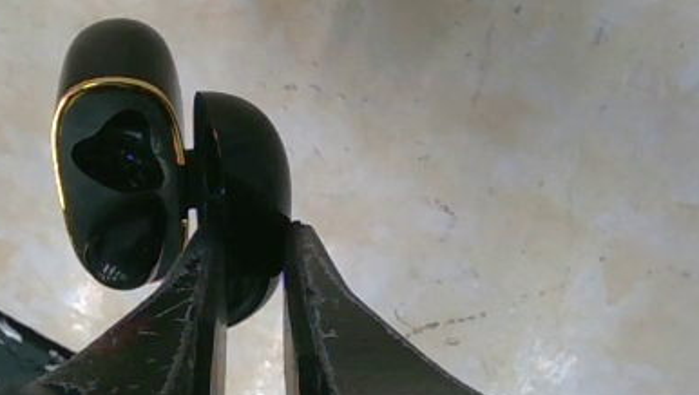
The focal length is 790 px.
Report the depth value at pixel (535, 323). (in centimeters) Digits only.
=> 23
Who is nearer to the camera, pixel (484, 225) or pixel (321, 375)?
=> pixel (321, 375)
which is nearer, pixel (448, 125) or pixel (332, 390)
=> pixel (332, 390)
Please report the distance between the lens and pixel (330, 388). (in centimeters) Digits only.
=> 8
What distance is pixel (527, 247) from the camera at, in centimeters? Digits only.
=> 22
